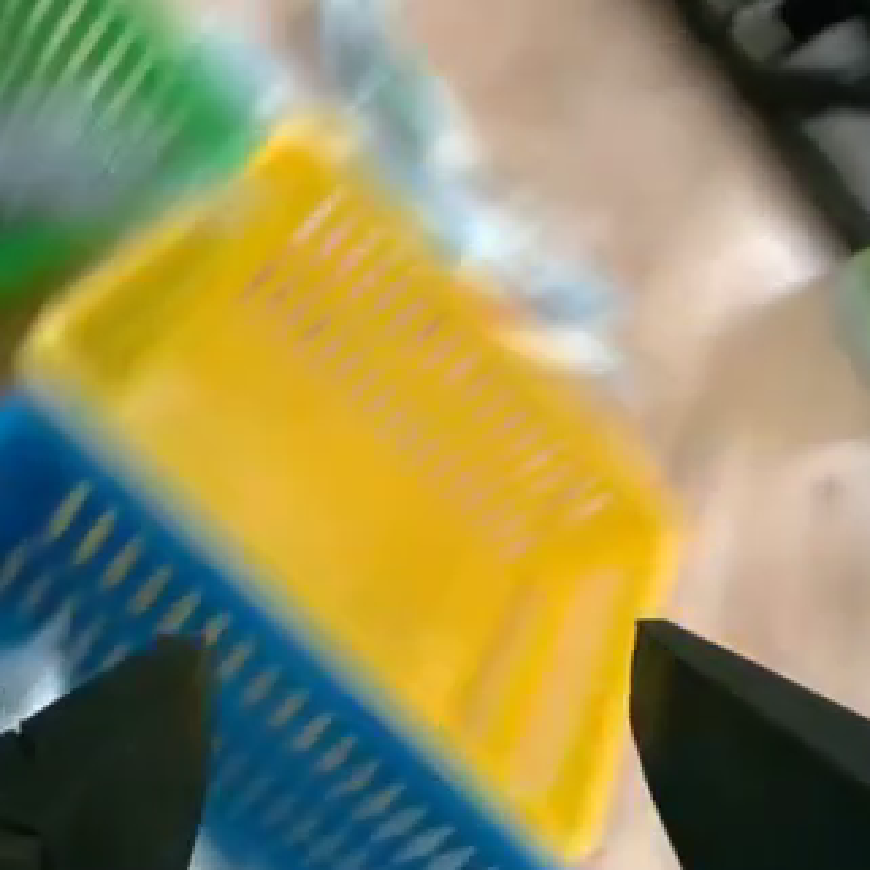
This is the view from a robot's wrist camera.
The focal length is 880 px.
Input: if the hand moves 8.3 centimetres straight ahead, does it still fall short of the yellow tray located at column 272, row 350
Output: Yes.
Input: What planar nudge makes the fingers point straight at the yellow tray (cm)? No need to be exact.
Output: left by 3 / up by 1
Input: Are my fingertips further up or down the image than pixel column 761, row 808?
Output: Up.
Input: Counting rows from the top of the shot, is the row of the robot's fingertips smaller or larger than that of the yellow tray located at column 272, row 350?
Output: Larger.
